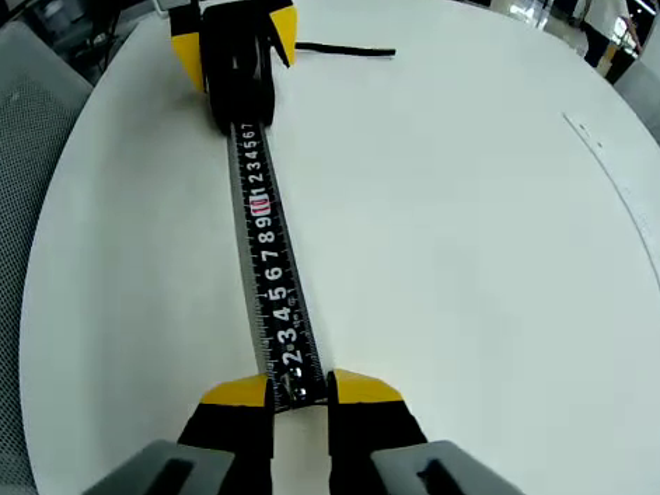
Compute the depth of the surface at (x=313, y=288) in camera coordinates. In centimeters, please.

15.1 cm.

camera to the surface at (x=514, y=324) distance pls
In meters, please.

0.148 m.

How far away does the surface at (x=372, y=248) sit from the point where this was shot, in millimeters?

164 mm.

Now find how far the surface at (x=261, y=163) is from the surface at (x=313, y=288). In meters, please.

0.081 m.

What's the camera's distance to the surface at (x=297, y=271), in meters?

0.145 m.

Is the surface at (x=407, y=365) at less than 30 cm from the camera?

Yes.

